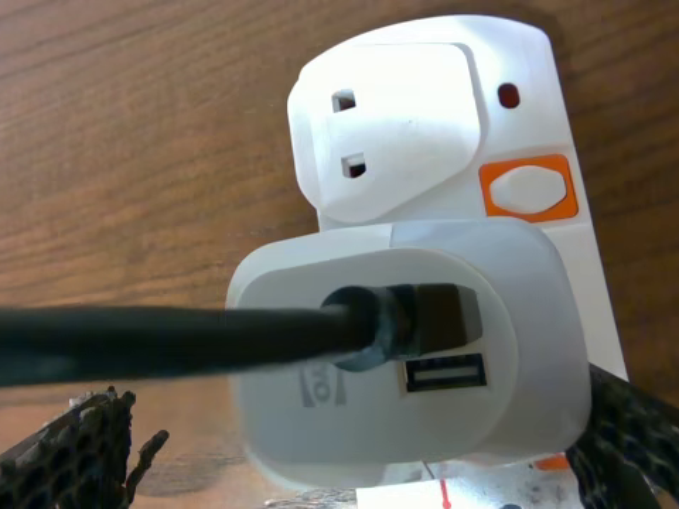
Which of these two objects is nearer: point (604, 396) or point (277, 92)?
point (604, 396)

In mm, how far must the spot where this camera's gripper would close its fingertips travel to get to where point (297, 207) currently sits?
76

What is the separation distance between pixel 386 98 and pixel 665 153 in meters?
0.075

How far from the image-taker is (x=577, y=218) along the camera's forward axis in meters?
0.108

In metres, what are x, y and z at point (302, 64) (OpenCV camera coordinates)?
(-0.013, -0.065, 0.156)

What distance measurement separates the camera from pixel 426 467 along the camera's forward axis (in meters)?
0.077

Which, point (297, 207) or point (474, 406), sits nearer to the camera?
point (474, 406)

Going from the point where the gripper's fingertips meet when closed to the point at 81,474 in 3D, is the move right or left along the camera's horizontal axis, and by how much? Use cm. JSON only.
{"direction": "left", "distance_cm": 4.3}

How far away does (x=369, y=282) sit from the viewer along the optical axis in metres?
0.081

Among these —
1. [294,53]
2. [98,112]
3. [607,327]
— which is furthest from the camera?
[98,112]

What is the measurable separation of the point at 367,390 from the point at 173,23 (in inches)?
6.44

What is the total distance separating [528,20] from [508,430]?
0.117 meters

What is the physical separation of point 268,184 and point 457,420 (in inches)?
4.13

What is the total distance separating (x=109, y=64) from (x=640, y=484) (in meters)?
0.211

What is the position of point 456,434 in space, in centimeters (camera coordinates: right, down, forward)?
(1.9, 2.9, 7.5)

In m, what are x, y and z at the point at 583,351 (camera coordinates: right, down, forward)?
(0.039, 0.016, 0.075)

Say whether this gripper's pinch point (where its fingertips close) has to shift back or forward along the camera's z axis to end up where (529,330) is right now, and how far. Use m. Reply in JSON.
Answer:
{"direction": "back", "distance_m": 0.021}

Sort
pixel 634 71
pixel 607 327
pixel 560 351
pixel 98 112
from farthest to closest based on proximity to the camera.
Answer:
pixel 98 112
pixel 634 71
pixel 607 327
pixel 560 351

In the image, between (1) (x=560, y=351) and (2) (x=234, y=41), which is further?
(2) (x=234, y=41)

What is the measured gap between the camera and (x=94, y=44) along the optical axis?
18.7 centimetres

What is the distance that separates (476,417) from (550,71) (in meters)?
0.086

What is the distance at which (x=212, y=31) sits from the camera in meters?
0.169

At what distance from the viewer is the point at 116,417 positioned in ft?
0.299

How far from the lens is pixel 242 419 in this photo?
0.286 ft

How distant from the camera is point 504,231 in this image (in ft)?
0.268

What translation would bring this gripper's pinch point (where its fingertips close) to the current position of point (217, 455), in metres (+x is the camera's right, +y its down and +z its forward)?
(-0.038, 0.034, 0.059)

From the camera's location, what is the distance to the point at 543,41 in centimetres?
11.4
